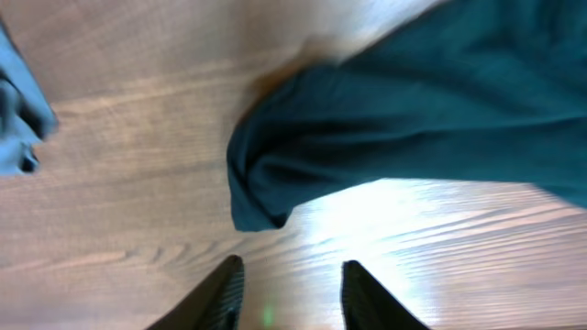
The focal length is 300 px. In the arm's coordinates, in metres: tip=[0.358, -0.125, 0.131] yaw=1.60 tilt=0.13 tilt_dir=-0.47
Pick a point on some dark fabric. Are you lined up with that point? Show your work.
Dark fabric: pixel (455, 104)
Spot straight below the gripper: (306, 111)
Gap right in the picture ~ 0.098 m
Gap up in the picture ~ 0.009 m
Picture right, in the arm's axes = (cos(yaw), sin(yaw)) = (cos(1.60), sin(1.60)) = (-0.029, 1.000)
Picture up, in the arm's axes = (-sin(yaw), cos(yaw)) = (-1.000, -0.029)
Move = gap right * picture right + gap up * picture up = 0.098 * (-0.029, 1.000) + 0.009 * (-1.000, -0.029) = (-0.012, 0.098) m
Target = tip + move = (0.358, -0.125) + (-0.012, 0.098) = (0.346, -0.027) m
Distance to move = sqrt((-0.012)**2 + 0.098**2) = 0.099 m
Lined up (within 0.02 m)? 0.099 >= 0.02, so no
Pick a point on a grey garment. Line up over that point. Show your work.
Grey garment: pixel (27, 117)
Spot straight below the gripper: (306, 111)
Gap right in the picture ~ -0.204 m
Gap up in the picture ~ -0.008 m
Picture right, in the arm's axes = (cos(yaw), sin(yaw)) = (cos(1.60), sin(1.60)) = (-0.029, 1.000)
Picture up, in the arm's axes = (-sin(yaw), cos(yaw)) = (-1.000, -0.029)
Move = gap right * picture right + gap up * picture up = -0.204 * (-0.029, 1.000) + (-0.008) * (-1.000, -0.029) = (0.014, -0.204) m
Target = tip + move = (0.358, -0.125) + (0.014, -0.204) = (0.372, -0.329) m
Distance to move = sqrt(0.014**2 + (-0.204)**2) = 0.204 m
Lined up before the move (within 0.02 m)? 0.204 >= 0.02, so no
